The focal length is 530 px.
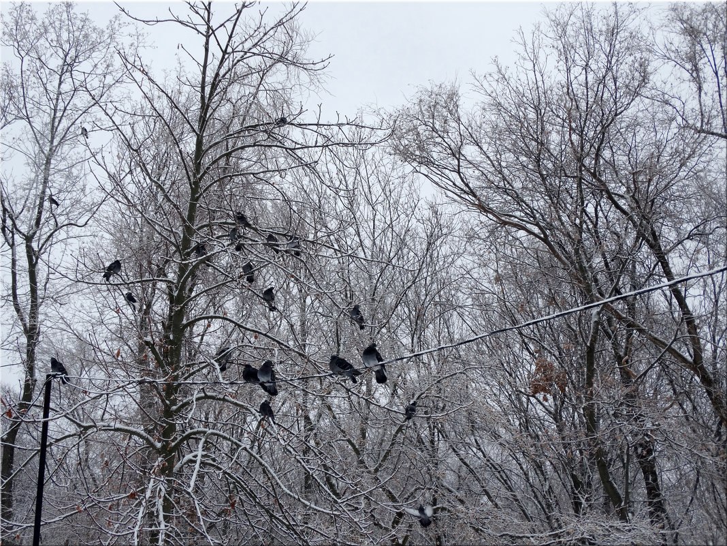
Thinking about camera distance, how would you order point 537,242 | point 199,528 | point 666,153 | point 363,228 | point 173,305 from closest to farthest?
1. point 199,528
2. point 173,305
3. point 666,153
4. point 537,242
5. point 363,228

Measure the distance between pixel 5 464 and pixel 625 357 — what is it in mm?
9803

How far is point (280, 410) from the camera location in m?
5.95

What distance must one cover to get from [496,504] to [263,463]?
5.59 m

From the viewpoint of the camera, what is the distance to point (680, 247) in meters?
7.50

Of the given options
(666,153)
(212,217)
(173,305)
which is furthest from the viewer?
(666,153)

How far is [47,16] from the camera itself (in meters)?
10.4

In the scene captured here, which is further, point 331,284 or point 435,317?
point 435,317

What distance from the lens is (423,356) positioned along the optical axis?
1009 centimetres

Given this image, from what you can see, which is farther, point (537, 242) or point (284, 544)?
point (537, 242)

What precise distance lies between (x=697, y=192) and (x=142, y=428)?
7471 mm

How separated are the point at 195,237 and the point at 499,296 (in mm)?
6455

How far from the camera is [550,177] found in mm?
8625

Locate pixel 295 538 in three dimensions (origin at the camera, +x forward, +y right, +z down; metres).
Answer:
(4.59, -0.59, 2.28)

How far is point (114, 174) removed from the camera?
219 inches

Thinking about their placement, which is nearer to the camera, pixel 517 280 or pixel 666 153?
pixel 666 153

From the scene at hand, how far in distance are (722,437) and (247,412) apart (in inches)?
202

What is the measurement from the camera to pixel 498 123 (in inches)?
366

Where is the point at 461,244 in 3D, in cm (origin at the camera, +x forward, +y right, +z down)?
(1177, 216, -63)

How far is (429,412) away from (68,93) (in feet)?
29.8

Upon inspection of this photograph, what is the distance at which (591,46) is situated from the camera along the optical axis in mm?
8602

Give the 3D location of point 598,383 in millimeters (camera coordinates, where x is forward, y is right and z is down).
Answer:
(7914, 3496, 1639)

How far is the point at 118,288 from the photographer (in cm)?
541
